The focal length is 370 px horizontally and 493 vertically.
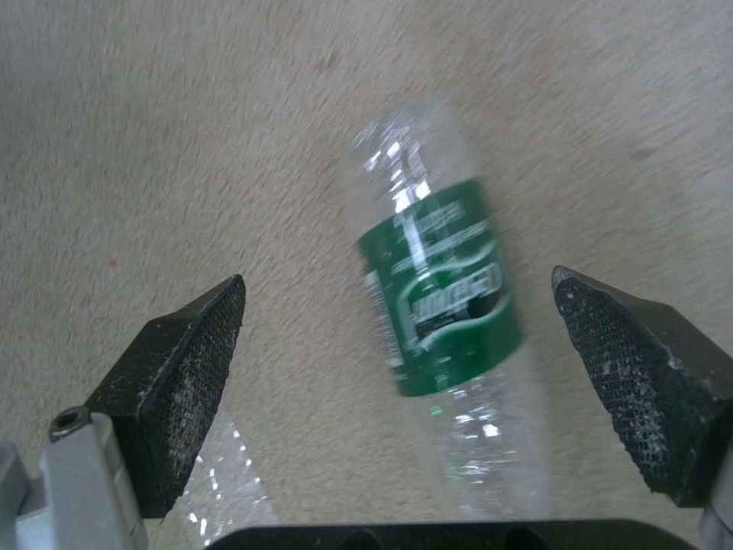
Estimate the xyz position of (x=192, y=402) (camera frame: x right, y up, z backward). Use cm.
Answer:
(-4.3, -2.4, -9.2)

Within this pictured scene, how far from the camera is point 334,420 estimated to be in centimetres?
24.3

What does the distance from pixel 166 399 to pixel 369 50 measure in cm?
21.3

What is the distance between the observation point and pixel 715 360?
0.258 feet

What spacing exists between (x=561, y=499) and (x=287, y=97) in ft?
0.860

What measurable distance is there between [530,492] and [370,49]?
0.234 m

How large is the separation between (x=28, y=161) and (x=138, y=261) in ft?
0.353

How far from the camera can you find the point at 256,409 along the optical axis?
9.79 inches

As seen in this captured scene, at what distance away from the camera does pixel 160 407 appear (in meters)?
0.079

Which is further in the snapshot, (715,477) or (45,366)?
(45,366)

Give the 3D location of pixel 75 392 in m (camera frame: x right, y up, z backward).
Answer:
(-0.214, -0.066, -0.270)

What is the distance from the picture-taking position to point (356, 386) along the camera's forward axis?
242 millimetres

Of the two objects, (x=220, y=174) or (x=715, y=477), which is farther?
(x=220, y=174)

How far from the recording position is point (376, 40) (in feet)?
0.797

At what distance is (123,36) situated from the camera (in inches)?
10.63

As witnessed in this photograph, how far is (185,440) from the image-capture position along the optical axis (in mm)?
89

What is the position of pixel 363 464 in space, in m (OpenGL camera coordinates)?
(-0.003, -0.093, -0.239)

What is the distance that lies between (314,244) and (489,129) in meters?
0.124

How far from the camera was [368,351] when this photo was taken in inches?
9.52

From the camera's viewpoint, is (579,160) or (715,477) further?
(579,160)

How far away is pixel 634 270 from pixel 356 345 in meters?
0.175
